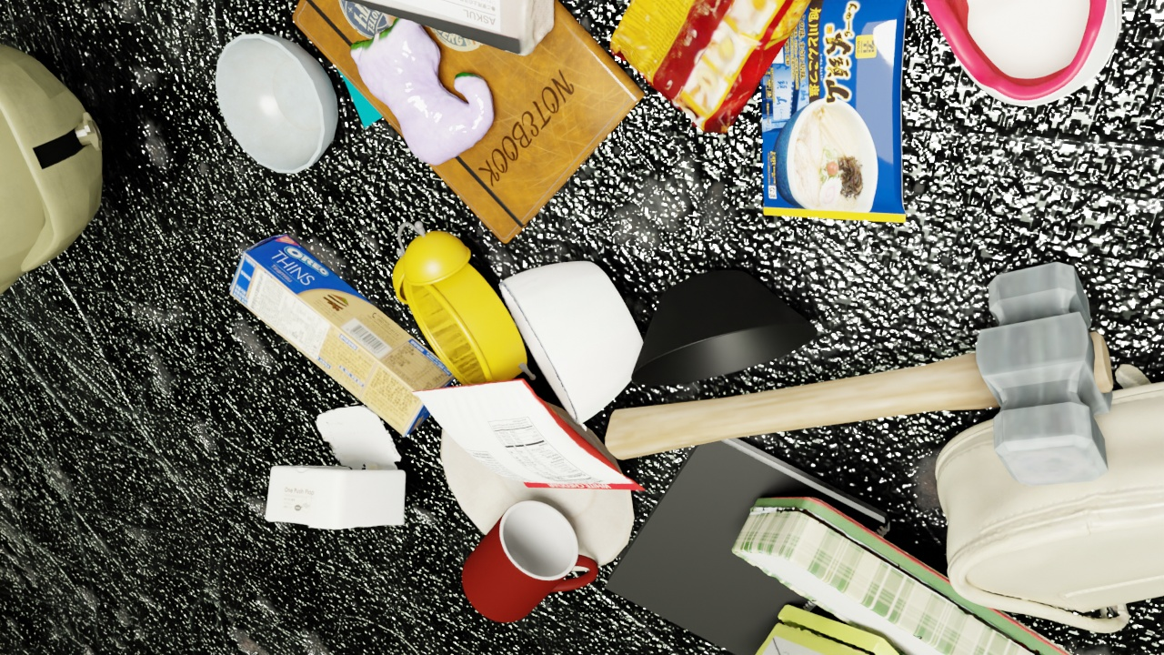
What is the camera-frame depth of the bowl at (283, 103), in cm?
65.4
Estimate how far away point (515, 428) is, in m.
0.617
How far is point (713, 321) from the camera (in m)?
0.528
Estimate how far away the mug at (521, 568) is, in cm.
72.0
